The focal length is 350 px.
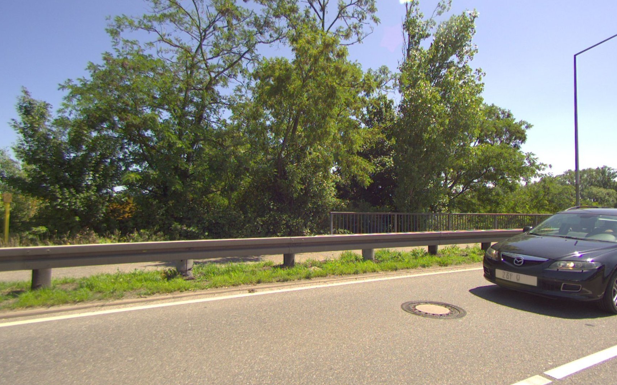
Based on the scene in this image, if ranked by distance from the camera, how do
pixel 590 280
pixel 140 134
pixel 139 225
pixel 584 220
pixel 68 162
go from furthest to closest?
1. pixel 140 134
2. pixel 139 225
3. pixel 68 162
4. pixel 584 220
5. pixel 590 280

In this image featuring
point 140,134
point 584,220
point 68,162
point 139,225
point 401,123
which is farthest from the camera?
point 401,123

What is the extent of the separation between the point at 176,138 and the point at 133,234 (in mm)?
2674

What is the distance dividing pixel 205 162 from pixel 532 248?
7.80m

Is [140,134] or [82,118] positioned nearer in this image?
[82,118]

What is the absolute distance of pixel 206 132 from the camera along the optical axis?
10.4m

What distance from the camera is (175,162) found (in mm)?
9593

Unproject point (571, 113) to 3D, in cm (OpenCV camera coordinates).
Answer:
(1266, -365, 1722)

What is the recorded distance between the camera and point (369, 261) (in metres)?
7.50

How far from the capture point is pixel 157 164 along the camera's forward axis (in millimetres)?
9621

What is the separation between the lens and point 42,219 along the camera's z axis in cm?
858

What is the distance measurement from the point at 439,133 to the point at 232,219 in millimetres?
7962

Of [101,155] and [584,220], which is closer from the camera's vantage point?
[584,220]

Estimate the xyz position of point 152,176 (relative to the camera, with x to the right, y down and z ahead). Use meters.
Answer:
(-4.21, -0.41, 9.48)

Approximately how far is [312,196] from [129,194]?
5646mm

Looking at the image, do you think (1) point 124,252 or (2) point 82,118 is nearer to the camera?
(1) point 124,252

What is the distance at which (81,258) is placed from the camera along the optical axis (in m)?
5.01

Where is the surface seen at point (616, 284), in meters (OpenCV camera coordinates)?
(4.36, 1.26, 5.05)

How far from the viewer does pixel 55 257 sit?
490 centimetres

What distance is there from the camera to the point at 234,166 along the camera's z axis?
33.2 feet

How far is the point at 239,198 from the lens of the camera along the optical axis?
12.1 metres

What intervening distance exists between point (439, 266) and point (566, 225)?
260 centimetres

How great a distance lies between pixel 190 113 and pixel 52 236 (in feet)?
18.0
